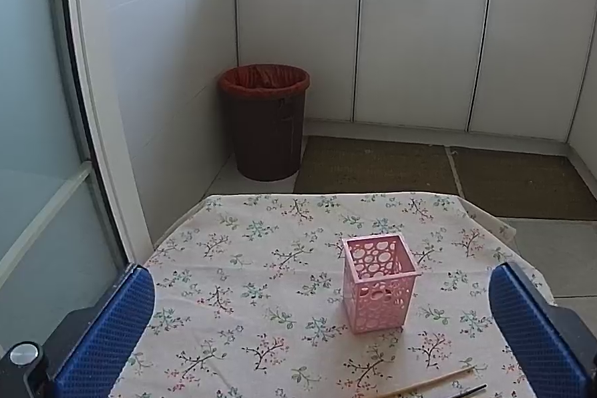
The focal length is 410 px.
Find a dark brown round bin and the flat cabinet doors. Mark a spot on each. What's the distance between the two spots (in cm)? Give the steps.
Dark brown round bin: pixel (266, 121), depth ≈ 113.5 cm
Flat cabinet doors: pixel (421, 31), depth ≈ 123.0 cm
Gap in the image plane ≈ 55.2 cm
Depth gap = 123.0 − 113.5 = 9.5 cm
Distance = √(gap in the image plane² + depth gap²) = √(55.2² + 9.5²) = 56.0 cm
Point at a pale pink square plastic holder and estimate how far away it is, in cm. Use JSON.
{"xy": [379, 282], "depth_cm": 43.8}
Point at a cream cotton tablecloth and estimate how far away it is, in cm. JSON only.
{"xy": [218, 304], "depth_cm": 51.2}
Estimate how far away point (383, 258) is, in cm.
50.0
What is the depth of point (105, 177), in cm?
48.8
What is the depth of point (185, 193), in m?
1.029
